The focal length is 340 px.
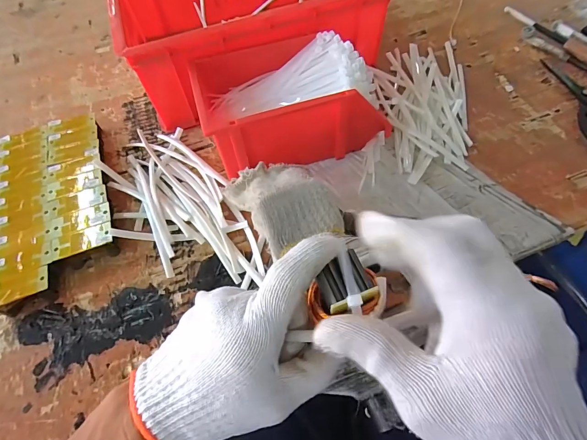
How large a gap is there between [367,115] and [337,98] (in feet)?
0.181

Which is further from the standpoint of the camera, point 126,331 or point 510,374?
point 126,331

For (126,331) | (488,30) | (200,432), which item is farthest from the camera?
(488,30)

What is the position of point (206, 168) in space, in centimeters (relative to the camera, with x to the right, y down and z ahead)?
(-12.7, -7.6, 49.3)

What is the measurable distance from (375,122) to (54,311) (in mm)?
465

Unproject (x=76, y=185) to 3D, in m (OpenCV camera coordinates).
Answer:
(-0.297, -0.047, 0.462)

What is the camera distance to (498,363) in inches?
5.80

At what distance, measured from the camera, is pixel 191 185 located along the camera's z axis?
483mm

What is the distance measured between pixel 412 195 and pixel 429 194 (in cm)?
2.3

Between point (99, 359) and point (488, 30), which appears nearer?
point (99, 359)

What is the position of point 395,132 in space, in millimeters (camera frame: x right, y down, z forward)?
(158, -135, 521)

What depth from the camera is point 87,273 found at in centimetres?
42.7

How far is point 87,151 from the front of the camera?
495mm

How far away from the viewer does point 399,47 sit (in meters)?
0.659

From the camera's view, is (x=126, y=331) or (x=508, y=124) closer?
(x=126, y=331)

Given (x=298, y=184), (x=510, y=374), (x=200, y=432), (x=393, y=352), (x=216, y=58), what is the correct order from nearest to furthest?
(x=510, y=374) → (x=393, y=352) → (x=200, y=432) → (x=298, y=184) → (x=216, y=58)

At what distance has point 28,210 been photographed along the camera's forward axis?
44.4 cm

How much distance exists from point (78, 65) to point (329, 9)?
519mm

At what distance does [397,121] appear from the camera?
52.4cm

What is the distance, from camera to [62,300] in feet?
1.336

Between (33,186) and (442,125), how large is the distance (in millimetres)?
601

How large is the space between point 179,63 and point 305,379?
44.5 cm

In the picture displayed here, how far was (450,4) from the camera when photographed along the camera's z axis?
744 millimetres
